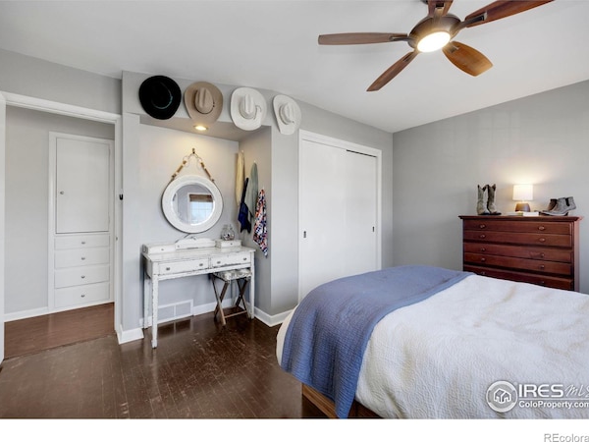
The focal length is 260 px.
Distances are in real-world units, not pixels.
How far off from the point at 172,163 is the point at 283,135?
51.0 inches

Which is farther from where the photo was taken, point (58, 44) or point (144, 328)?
point (144, 328)

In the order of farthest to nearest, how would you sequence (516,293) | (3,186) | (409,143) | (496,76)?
(409,143)
(496,76)
(3,186)
(516,293)

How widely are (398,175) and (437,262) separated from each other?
1.50m

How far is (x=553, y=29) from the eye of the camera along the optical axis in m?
1.93

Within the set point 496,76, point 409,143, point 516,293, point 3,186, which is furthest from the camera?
point 409,143

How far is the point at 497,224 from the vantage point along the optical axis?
2.79 meters

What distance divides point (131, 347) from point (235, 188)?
2.00 metres

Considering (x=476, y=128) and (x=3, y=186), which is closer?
(x=3, y=186)

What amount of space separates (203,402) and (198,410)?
2.5 inches

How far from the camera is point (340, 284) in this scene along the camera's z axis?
1.67 meters

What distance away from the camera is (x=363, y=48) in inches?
84.5

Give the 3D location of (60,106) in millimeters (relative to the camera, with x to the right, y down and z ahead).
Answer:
(-2020, -987, 2238)

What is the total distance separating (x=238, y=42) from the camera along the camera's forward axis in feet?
6.78

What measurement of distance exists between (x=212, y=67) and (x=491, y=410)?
2.90 m

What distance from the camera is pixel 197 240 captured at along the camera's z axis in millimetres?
3030

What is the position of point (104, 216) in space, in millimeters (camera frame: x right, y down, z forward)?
(-2574, -61, 3519)

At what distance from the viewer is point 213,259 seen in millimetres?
2665

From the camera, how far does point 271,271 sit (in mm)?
2902

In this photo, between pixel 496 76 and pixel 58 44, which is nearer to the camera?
pixel 58 44

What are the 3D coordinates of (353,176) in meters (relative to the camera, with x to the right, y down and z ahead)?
(0.86, -0.65, 3.83)

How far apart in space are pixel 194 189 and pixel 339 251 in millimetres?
2039

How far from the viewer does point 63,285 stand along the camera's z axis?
127 inches
